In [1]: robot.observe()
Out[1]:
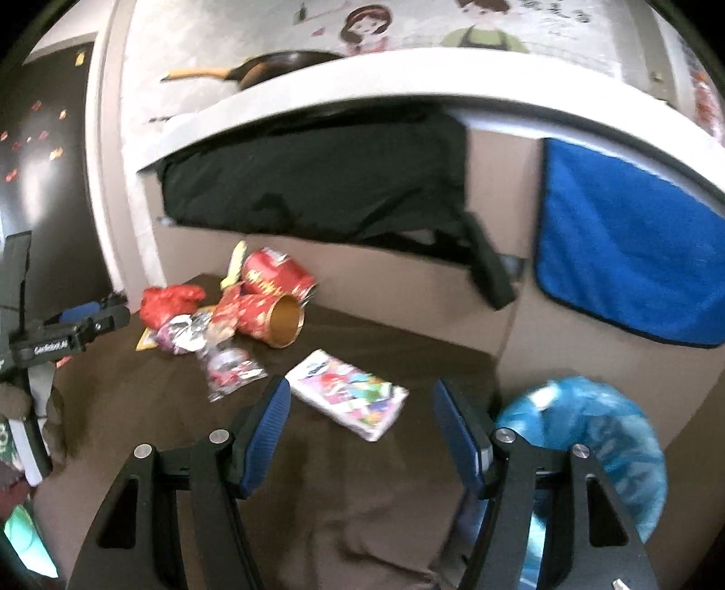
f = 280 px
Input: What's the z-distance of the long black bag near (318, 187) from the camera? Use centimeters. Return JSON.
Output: {"estimate_cm": 32.2}
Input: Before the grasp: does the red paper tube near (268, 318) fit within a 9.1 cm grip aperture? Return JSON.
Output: {"estimate": true}
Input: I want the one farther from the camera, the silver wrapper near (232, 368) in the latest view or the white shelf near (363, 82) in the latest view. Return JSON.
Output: {"estimate": "silver wrapper"}
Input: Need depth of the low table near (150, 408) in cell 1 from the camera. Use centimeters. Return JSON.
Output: {"estimate_cm": 23.7}
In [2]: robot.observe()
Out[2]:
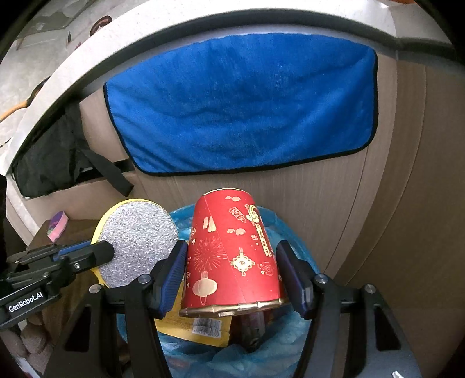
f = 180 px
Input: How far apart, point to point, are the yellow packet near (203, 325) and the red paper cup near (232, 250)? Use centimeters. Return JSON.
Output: {"estimate_cm": 14.9}
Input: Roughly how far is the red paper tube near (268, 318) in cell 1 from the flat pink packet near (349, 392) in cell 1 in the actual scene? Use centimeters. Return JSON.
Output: {"estimate_cm": 12.9}
